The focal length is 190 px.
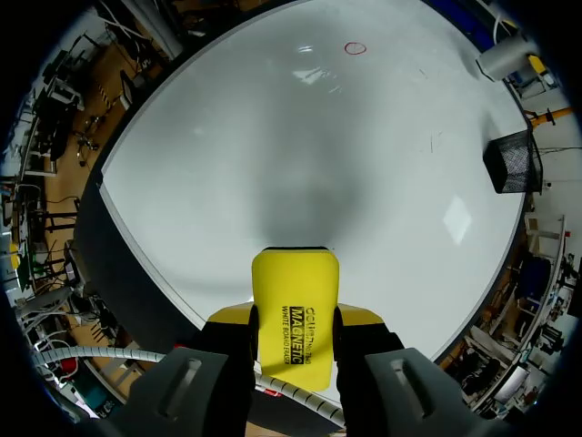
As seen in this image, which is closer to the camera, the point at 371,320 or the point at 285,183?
the point at 371,320

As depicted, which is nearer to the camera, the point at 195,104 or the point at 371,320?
the point at 371,320

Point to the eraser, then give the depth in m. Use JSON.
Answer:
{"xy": [295, 289], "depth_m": 0.094}

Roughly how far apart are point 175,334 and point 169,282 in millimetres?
83

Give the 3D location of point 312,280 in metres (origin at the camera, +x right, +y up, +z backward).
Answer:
(0.008, -0.029, -0.094)

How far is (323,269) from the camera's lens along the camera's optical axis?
94 millimetres

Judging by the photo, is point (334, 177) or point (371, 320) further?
point (334, 177)

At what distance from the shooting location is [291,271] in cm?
9.4

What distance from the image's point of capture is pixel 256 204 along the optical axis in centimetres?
17.4

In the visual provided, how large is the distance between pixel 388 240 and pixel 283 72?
216 mm

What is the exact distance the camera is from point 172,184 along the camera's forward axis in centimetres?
17.2

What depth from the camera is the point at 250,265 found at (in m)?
0.18

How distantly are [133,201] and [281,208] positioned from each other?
18.7 centimetres

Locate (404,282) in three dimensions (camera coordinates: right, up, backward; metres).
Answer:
(0.120, -0.066, -0.181)

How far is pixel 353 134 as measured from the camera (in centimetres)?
17.1

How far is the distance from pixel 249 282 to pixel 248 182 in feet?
0.32

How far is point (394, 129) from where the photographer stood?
171mm

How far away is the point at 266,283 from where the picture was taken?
0.09m
